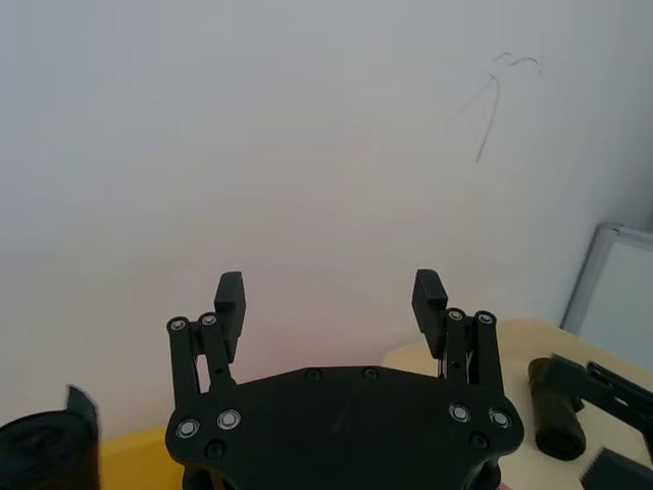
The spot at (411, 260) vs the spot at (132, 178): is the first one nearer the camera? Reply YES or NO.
NO
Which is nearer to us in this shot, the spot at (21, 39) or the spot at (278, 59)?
spot at (21, 39)
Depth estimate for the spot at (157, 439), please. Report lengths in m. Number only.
0.310
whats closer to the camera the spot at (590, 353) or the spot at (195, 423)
spot at (195, 423)
